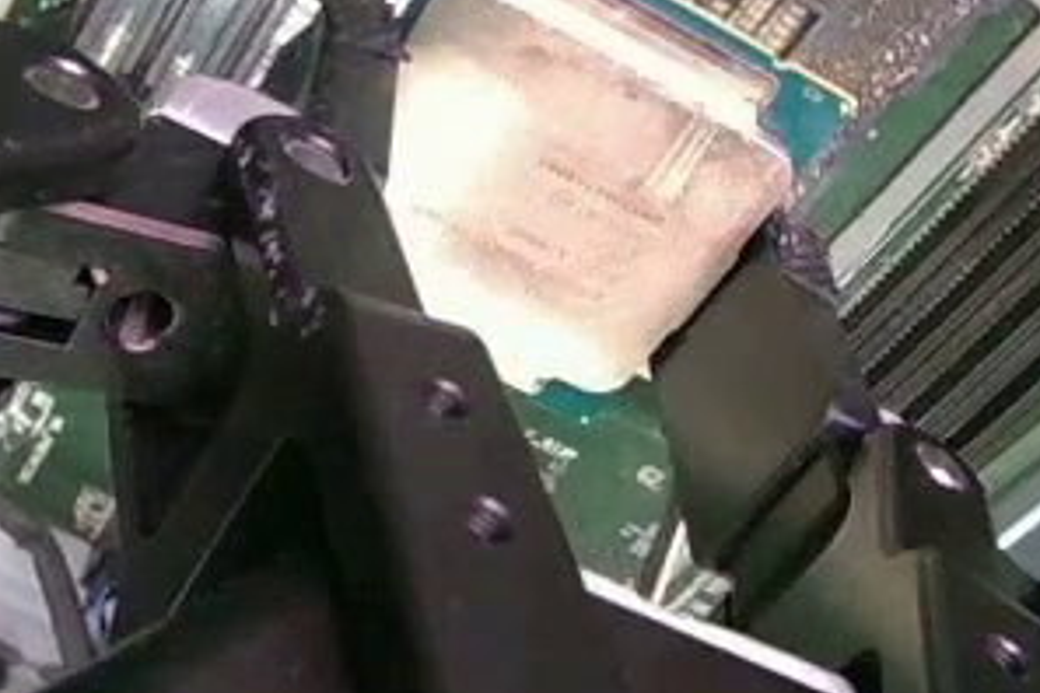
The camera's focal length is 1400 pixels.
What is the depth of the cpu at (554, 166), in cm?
15.3
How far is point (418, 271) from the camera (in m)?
0.152
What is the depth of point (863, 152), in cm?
19.9
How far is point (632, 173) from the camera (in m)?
0.143
